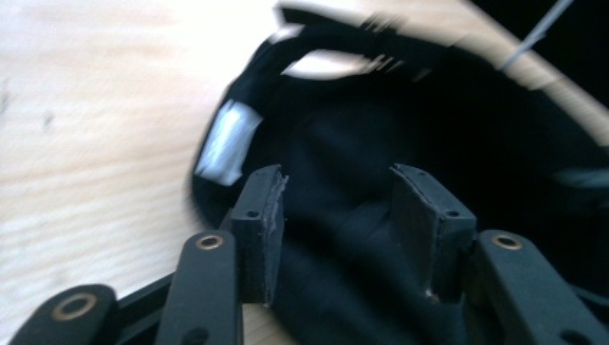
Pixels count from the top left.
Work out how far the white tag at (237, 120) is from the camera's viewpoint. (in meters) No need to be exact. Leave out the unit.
0.13
